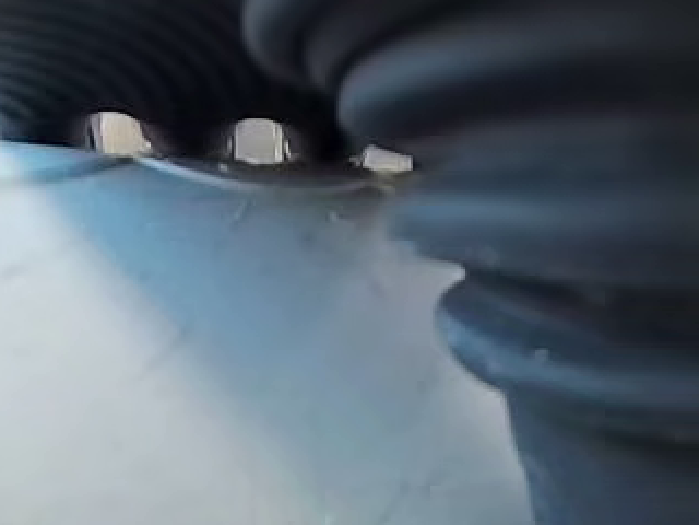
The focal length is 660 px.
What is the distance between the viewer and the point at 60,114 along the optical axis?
0.362 ft

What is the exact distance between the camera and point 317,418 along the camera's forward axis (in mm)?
87

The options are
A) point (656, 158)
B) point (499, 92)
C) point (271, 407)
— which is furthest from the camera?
point (271, 407)

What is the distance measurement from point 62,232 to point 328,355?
0.04 meters

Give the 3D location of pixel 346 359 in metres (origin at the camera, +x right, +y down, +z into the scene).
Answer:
(0.000, 0.013, 0.090)

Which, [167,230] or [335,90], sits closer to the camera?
[335,90]

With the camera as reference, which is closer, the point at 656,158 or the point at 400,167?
the point at 656,158

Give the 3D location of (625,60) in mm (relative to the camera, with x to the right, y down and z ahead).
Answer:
(18, -13, 46)

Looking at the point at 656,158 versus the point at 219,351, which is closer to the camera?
the point at 656,158

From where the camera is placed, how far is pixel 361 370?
9.0 centimetres

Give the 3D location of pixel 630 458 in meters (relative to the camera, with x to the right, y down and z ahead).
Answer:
(0.027, 0.018, 0.061)

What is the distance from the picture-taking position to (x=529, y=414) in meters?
0.07

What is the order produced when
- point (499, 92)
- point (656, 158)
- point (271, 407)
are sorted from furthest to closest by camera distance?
point (271, 407) → point (499, 92) → point (656, 158)

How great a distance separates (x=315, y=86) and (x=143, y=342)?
4.4 centimetres

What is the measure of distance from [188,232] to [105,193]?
0.044 feet

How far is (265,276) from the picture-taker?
0.315 feet

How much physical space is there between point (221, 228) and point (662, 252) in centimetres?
7.5

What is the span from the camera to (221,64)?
9.8 centimetres

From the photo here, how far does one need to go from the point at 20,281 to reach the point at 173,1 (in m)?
0.04

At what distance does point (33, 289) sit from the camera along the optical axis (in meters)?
0.09

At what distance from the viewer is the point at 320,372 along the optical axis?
0.293 feet

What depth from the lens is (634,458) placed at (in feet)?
0.20

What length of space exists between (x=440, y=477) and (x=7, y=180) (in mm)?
74
